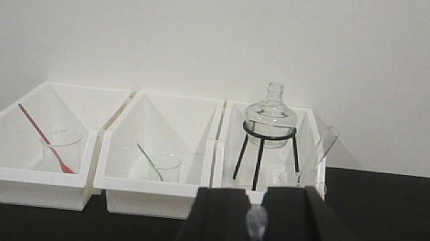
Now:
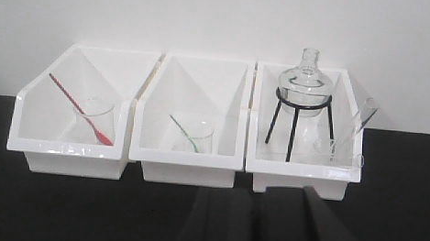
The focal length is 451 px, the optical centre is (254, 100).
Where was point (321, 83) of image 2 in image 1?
[286, 115]
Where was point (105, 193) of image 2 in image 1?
[67, 224]
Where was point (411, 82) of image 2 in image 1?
[373, 122]
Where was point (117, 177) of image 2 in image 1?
[81, 208]
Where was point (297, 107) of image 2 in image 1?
[263, 138]
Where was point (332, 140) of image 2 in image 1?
[297, 173]
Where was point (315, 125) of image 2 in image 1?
[282, 162]
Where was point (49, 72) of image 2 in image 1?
[18, 103]
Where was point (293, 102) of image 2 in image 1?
[259, 133]
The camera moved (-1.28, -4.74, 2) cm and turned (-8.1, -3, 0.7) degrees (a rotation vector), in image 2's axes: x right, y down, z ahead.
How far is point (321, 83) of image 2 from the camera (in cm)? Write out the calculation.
Same point in image 1: (286, 115)
Lens distortion: small
Corrected for the turn = (286, 115) rotated by (8.1, 3, -0.7) degrees = (310, 50)
Shift in y = 50 - 83 = -33 px
Pixels from centre = 50 - 100 = -50 px
Depth = (focal length × move down - pixels from centre × move ahead) / shift = (451 × (-4.74) - (-50) × 2) / (-33) = (-2137.74 - (-100)) / (-33) = -2037.74 / (-33) = 61.7 cm
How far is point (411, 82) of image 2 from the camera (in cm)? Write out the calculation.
Same point in image 1: (373, 122)
Lens distortion: small
Corrected for the turn = (373, 122) rotated by (8.1, 3, -0.7) degrees = (399, 56)
Shift in y = 56 - 82 = -26 px
Pixels from centre = 56 - 100 = -44 px
Depth = (focal length × move down - pixels from centre × move ahead) / shift = (451 × (-4.74) - (-44) × 2) / (-26) = (-2137.74 - (-88)) / (-26) = -2049.74 / (-26) = 78.8 cm
